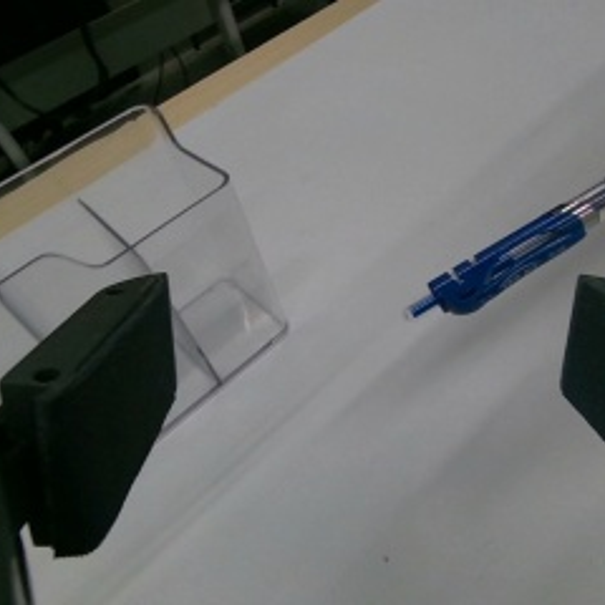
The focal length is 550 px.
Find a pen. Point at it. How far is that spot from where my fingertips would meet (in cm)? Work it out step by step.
Where the fingertips would meet: at (382, 338), depth: about 11.4 cm
Pen: at (462, 288), depth: about 17.3 cm
Ahead = object depth - fingertip depth = 17.3 - 11.4 = 5.9 cm
Right of the fingertips: about 3.0 cm
Down from the fingertips: about -1.2 cm
Straight-line distance = sqrt(ahead^2 + right^2 + down^2) = sqrt(5.9^2 + 3.0^2 + (-1.2)^2) = 6.7 cm
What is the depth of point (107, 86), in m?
1.71
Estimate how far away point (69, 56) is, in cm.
146.8
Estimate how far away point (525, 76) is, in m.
0.36
